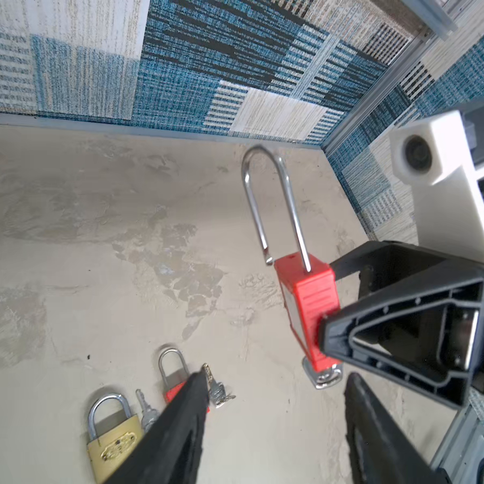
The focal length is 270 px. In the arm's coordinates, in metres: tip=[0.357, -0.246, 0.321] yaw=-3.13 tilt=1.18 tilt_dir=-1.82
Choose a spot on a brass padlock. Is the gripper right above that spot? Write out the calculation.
Brass padlock: pixel (110, 447)
Where the gripper would land: (133, 431)
Offset right in the image ≈ -0.018 m
Offset up in the image ≈ -0.013 m
Image right, in the arm's axes = (cos(yaw), sin(yaw)) = (cos(-3.13), sin(-3.13)) = (-1.000, -0.012)
Image up, in the arm's axes = (-sin(yaw), cos(yaw)) = (0.012, -1.000)
Move = offset right * image right + offset up * image up = -0.018 * (-1.000, -0.012) + (-0.013) * (0.012, -1.000) = (0.018, 0.013) m
Target = tip + move = (0.357, -0.246) + (0.018, 0.013) = (0.375, -0.233) m
Length of the move = sqrt(0.018^2 + 0.013^2) = 0.022 m
Lined up (within 0.02 m)? 0.022 >= 0.02, so no
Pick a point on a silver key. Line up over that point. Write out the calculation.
Silver key: pixel (218, 394)
Where the gripper would land: (133, 431)
Offset right in the image ≈ 0.094 m
Offset up in the image ≈ 0.041 m
Image right, in the arm's axes = (cos(yaw), sin(yaw)) = (cos(-3.13), sin(-3.13)) = (-1.000, -0.012)
Image up, in the arm's axes = (-sin(yaw), cos(yaw)) = (0.012, -1.000)
Move = offset right * image right + offset up * image up = 0.094 * (-1.000, -0.012) + 0.041 * (0.012, -1.000) = (-0.094, -0.042) m
Target = tip + move = (0.357, -0.246) + (-0.094, -0.042) = (0.263, -0.288) m
Length of the move = sqrt((-0.094)^2 + (-0.042)^2) = 0.103 m
Lined up already (within 0.02 m)? 0.103 >= 0.02, so no
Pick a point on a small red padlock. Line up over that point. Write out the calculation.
Small red padlock: pixel (306, 276)
Where the gripper would land: (133, 431)
Offset right in the image ≈ 0.015 m
Offset up in the image ≈ 0.044 m
Image right, in the arm's axes = (cos(yaw), sin(yaw)) = (cos(-3.13), sin(-3.13)) = (-1.000, -0.012)
Image up, in the arm's axes = (-sin(yaw), cos(yaw)) = (0.012, -1.000)
Move = offset right * image right + offset up * image up = 0.015 * (-1.000, -0.012) + 0.044 * (0.012, -1.000) = (-0.014, -0.044) m
Target = tip + move = (0.357, -0.246) + (-0.014, -0.044) = (0.343, -0.290) m
Length of the move = sqrt((-0.014)^2 + (-0.044)^2) = 0.046 m
Lined up already (within 0.02 m)? 0.046 >= 0.02, so no
